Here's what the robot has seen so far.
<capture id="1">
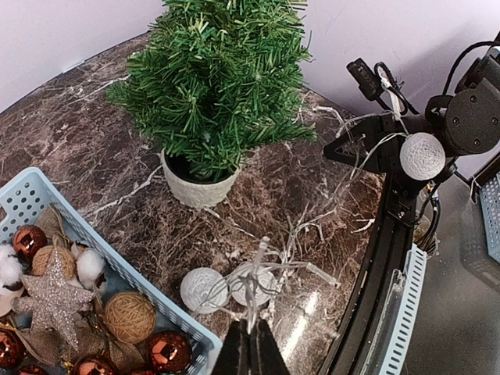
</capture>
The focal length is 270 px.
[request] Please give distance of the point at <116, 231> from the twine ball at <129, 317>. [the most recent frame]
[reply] 13.3 centimeters
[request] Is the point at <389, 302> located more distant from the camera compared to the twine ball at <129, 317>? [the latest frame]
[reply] yes
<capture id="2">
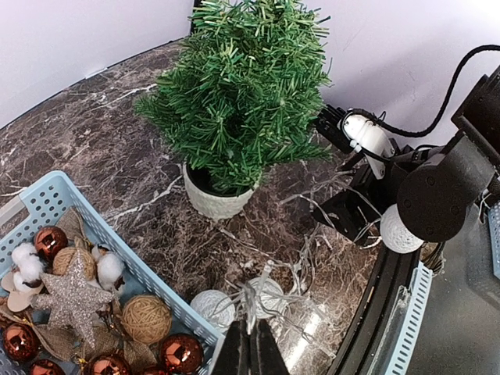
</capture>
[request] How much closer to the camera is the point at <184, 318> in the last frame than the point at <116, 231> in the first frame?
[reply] 6.7 centimeters
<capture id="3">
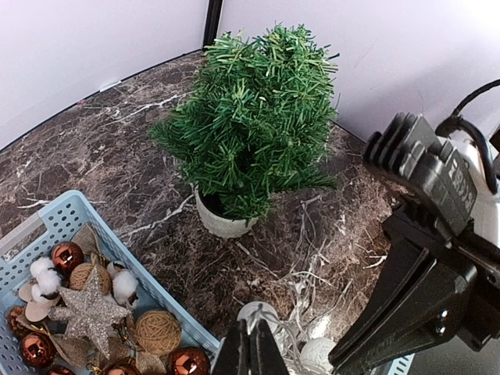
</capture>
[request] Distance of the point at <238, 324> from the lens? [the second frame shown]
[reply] 8.6 centimeters
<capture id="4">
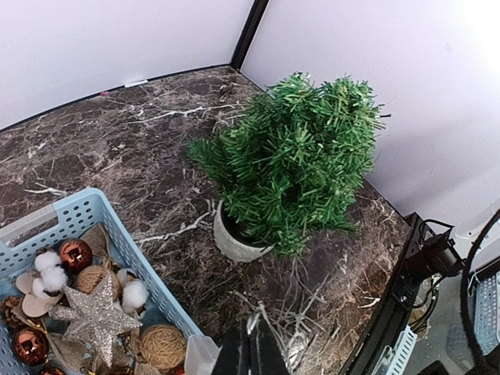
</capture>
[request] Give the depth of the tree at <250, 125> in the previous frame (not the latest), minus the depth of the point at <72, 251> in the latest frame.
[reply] -8.0 centimeters
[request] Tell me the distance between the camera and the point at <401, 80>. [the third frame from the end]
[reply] 53.3 centimeters
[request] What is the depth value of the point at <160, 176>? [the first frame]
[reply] 37.9 centimeters
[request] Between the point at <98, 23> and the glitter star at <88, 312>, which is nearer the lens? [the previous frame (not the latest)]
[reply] the glitter star at <88, 312>
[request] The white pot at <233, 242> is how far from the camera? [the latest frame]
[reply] 34.5 centimeters
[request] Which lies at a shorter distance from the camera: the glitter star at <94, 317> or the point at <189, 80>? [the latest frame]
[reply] the glitter star at <94, 317>
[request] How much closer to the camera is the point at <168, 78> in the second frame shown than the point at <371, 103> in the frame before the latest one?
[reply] 40.0 centimeters
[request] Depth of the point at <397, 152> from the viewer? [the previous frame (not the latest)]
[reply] 7.6 centimeters
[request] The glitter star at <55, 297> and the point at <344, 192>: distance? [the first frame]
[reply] 43.7 centimeters
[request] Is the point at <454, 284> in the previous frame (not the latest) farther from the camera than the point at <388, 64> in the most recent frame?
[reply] no
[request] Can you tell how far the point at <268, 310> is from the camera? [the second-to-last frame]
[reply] 33.7 centimeters
